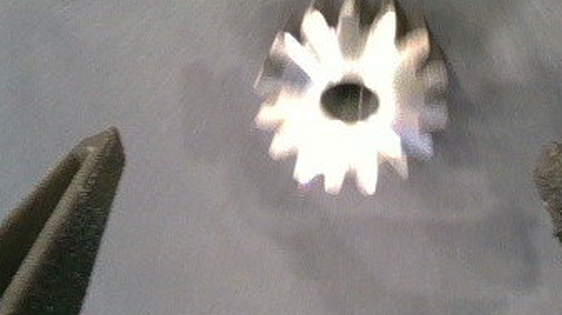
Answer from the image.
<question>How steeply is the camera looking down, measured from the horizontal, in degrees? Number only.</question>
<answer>61</answer>
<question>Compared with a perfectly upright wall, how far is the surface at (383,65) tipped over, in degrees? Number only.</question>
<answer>89</answer>
